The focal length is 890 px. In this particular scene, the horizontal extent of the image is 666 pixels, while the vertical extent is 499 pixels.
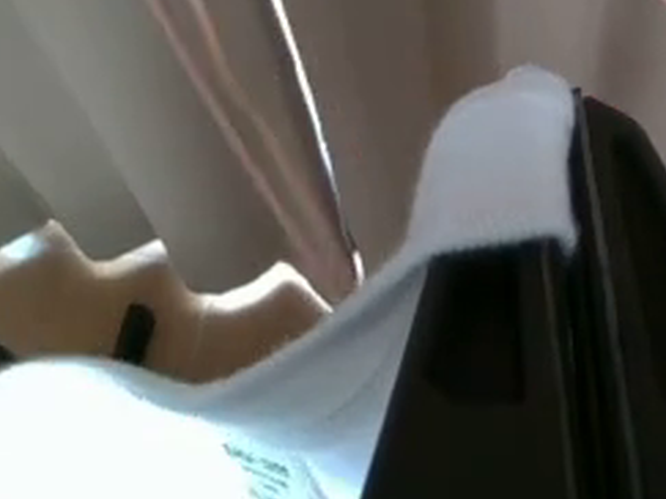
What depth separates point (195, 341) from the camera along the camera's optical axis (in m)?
1.484

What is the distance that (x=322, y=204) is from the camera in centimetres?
118.0

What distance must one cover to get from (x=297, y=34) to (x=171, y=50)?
0.571 ft

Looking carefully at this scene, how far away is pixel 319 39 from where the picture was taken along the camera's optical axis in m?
0.864

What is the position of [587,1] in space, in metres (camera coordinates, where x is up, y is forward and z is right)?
(0.226, 0.779, 0.233)

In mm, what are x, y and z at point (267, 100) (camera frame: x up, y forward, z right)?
(163, 991, -67)

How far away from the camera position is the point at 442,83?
3.076ft

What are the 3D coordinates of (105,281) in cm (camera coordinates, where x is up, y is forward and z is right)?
(-4.7, 155.7, -35.9)

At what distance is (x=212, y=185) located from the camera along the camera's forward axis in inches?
48.15

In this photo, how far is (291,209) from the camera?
3.973ft

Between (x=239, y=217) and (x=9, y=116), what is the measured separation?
0.323 metres

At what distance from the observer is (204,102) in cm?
105.9

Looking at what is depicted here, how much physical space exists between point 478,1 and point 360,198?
412mm

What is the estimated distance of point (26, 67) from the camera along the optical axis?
3.463 ft

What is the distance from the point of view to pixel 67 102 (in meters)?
1.113

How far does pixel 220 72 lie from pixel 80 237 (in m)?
0.582

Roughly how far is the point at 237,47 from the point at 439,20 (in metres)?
0.212
